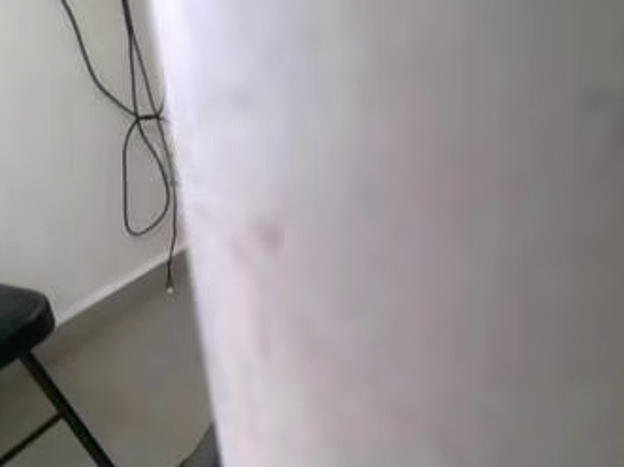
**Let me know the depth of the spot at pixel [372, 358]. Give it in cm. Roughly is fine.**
5

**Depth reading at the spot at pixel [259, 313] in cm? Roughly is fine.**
6

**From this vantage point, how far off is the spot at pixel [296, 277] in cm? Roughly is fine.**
5

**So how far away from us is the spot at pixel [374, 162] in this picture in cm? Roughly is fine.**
5

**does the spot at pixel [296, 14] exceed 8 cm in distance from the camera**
nope

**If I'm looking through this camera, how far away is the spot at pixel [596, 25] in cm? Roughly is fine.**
4

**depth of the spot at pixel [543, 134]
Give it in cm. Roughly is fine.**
4

